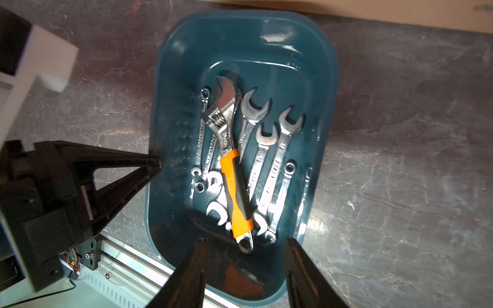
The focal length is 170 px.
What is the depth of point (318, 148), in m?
0.14
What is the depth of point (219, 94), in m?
0.21
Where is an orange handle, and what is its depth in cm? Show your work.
Location: (238, 204)
Opposite edges: (226, 195), (245, 191)
Size in the image = √((245 - 226)² + (195 - 191)²) = 19 px
Actual size ≈ 2.5 cm
Depth = focal length · actual size / size in the image = 170 · 2.5 / 19 = 22.4 cm
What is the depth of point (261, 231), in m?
0.22
